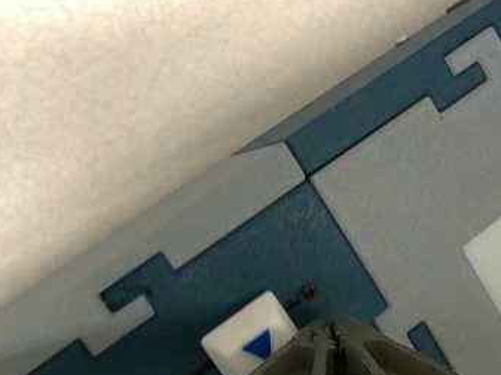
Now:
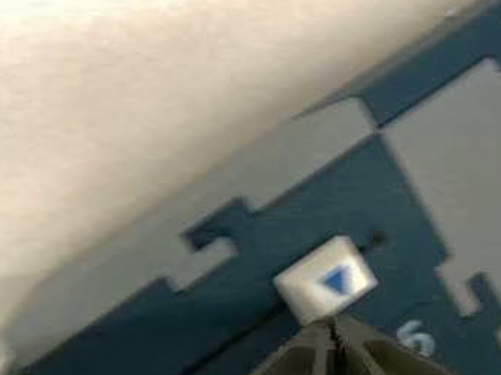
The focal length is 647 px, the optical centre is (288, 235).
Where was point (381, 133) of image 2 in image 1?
[310, 181]
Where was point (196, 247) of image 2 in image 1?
[115, 308]
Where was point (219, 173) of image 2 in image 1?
[140, 226]
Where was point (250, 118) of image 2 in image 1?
[196, 149]
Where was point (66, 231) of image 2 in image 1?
[2, 272]
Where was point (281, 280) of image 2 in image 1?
[206, 340]
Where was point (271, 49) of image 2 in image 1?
[216, 78]
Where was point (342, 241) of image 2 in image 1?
[269, 299]
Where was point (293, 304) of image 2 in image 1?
[220, 363]
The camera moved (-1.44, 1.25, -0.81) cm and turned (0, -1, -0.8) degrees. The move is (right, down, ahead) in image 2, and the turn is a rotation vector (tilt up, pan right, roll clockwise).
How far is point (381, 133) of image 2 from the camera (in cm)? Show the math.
In image 1: (310, 181)
Lens distortion: small
With the camera's turn undone = (310, 181) rotated by (0, 1, 0.8) degrees = (322, 181)
Parallax in x = 322 - 381 = -59 px
Pixels from centre = 322 - 288 = 34 px
Depth = (focal length * move right - pixels from centre * move ahead) / parallax = (647 * (-1.44) - 34 * (-0.81)) / (-59) = (-931.68 - (-27.54)) / (-59) = -904.14 / (-59) = 15.3 cm
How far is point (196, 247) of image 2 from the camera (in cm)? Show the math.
In image 1: (115, 308)
Lens distortion: small
With the camera's turn undone = (115, 308) rotated by (0, 1, 0.8) degrees = (126, 305)
Parallax in x = 126 - 196 = -70 px
Pixels from centre = 126 - 288 = -162 px
Depth = (focal length * move right - pixels from centre * move ahead) / parallax = (647 * (-1.44) - (-162) * (-0.81)) / (-70) = (-931.68 - 131.22) / (-70) = -1062.9 / (-70) = 15.2 cm
